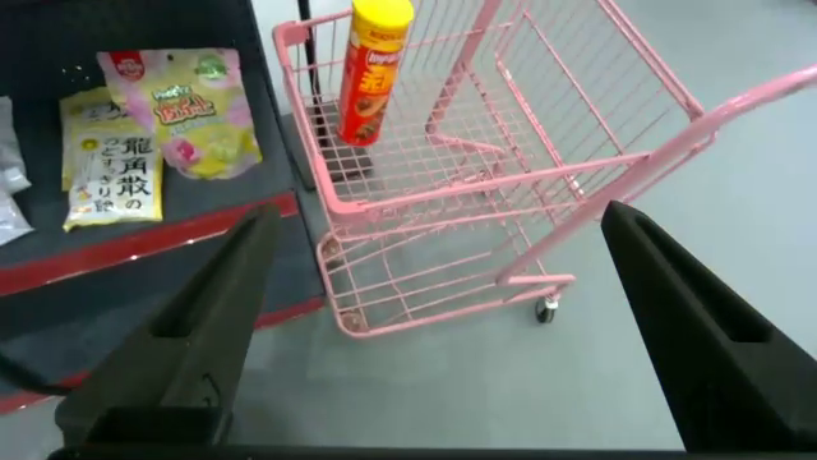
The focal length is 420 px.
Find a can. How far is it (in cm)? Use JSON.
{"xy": [381, 30], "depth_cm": 45.5}
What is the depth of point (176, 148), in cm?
62.0
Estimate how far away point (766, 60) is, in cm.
201.1
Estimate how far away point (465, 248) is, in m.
1.223
